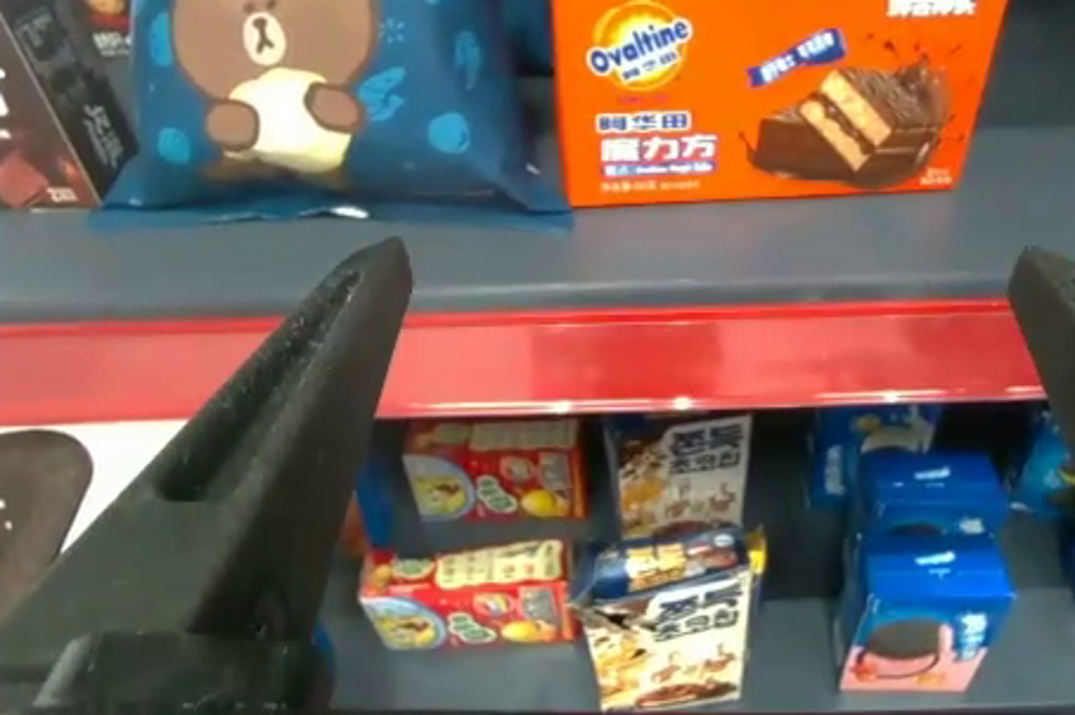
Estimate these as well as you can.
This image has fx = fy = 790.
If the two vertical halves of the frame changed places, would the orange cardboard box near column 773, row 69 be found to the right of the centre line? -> no
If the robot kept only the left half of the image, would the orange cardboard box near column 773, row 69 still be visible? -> no
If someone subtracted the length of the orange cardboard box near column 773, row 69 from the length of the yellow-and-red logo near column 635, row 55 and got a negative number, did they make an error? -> no
